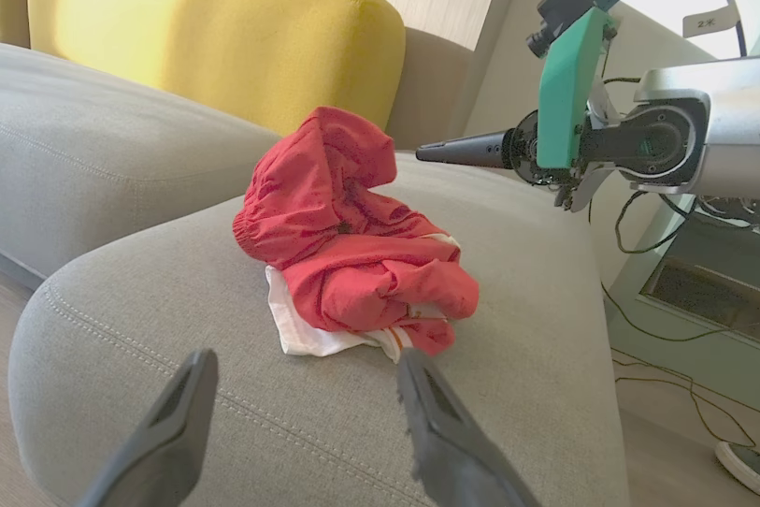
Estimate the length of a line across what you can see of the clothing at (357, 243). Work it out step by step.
Physical size ≈ 15.0 cm
Edges: (269, 301), (411, 209)
Size in the image = √((411 - 269)² + (301 - 209)²) = 169 px
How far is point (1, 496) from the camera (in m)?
0.562
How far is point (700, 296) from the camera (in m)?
1.176
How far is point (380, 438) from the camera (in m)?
0.314
